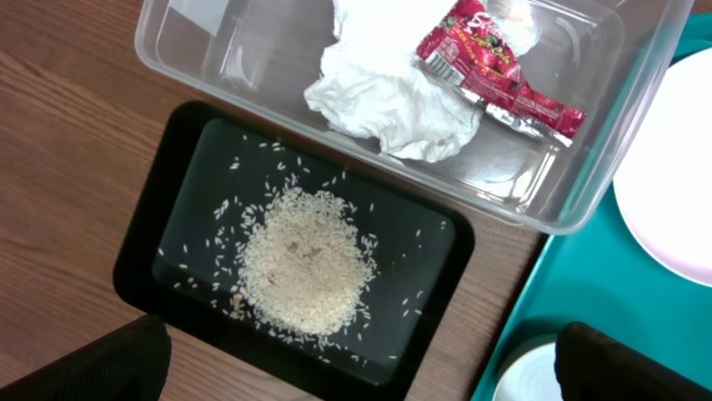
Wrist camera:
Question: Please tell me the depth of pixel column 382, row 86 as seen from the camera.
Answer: 13.0 inches.

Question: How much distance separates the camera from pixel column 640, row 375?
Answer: 2.7 inches.

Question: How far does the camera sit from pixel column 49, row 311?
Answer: 16.4 inches.

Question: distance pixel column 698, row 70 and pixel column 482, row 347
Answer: 11.0 inches.

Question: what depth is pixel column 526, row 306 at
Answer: 13.4 inches.

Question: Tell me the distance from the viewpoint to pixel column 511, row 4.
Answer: 12.8 inches.

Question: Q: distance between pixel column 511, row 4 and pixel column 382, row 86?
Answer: 4.9 inches.

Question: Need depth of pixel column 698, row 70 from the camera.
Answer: 11.9 inches.

